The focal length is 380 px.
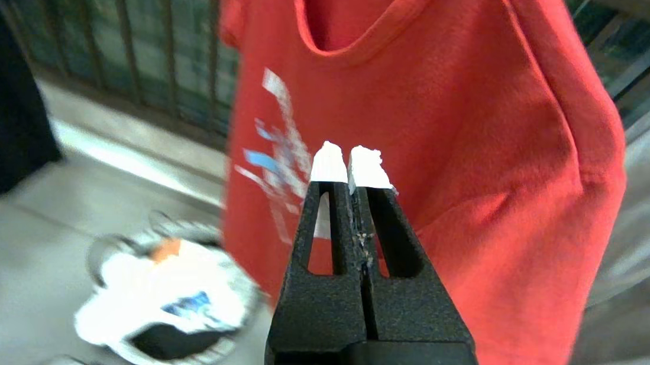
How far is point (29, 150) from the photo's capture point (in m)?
0.766

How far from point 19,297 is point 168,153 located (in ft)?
2.042

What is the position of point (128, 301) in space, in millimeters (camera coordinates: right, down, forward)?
(-464, 281, 888)

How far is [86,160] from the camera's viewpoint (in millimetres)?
1496

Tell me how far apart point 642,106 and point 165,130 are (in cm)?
130.1

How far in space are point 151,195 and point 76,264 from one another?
35.1cm

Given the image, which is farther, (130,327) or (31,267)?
(31,267)

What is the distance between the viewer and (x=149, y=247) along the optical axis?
3.249ft

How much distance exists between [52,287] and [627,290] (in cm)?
142.6

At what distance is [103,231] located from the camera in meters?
1.339

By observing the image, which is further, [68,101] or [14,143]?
[68,101]

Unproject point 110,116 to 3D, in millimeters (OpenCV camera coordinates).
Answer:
(-737, -226, 1278)

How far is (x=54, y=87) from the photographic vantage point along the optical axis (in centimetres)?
129.1

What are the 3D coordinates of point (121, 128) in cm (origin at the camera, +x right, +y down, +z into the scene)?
(-69.0, -18.3, 126.5)

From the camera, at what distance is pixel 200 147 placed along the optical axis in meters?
1.261

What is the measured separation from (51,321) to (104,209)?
41.8 centimetres

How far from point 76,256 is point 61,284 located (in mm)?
105

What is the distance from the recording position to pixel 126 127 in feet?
4.169

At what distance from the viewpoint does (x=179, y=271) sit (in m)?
0.938

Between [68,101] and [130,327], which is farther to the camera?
[68,101]

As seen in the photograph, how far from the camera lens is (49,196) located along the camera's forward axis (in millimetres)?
1370
